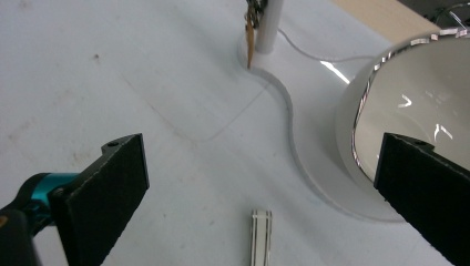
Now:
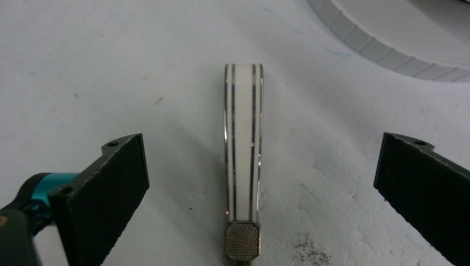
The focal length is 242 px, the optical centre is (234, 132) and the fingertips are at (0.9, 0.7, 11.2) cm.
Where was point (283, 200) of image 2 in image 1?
out of view
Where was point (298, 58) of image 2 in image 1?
[291, 203]
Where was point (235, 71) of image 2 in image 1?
[257, 212]
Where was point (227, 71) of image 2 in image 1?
[253, 212]
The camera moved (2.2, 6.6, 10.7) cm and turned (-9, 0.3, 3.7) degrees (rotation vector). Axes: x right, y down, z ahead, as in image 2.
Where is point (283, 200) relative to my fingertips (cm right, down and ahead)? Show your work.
Match in image 1: out of view, so can't triangulate
Depth ≈ 11.7 cm
Right of the camera = (x − centre x) × depth / focal length = (283 − 234) × 11.7 / 242 = 2.4 cm
Down from the camera = (y − centre y) × depth / focal length = (200 − 132) × 11.7 / 242 = 3.3 cm
From the fingertips = (right, down, depth) − fingertips = (2.4, 3.3, 11.7) − (0.9, 0.7, 11.2) = (1.5, 2.6, 0.5) cm
Would closing now pinch that exact spot? no
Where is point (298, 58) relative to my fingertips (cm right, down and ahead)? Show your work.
Match in image 1: (291, 203)
Lens distortion: small
With the camera's turn undone = (291, 203) rotated by (9, -0.3, -3.7) degrees = (291, 160)
Disparity in y = 160 − 58 = 102 px
Pixels from centre = 160 − 132 = 28 px
Depth = (focal length × move down − pixels from centre × move ahead) / disparity = (242 × 6.6 − 28 × 10.7) / 102 = (1597.2 − 299.6) / 102 = 1297.6 / 102 = 12.7 cm
Right of the camera = (x − centre x) × depth / focal length = (298 − 234) × 12.7 / 242 = 3.4 cm
Down from the camera = (y − centre y) × depth / focal length = (58 − 132) × 12.7 / 242 = -3.9 cm
From the fingertips = (right, down, depth) − fingertips = (3.4, -3.9, 12.7) − (0.9, 0.7, 11.2) = (2.5, -4.6, 1.5) cm
Would closing now pinch that exact spot? no
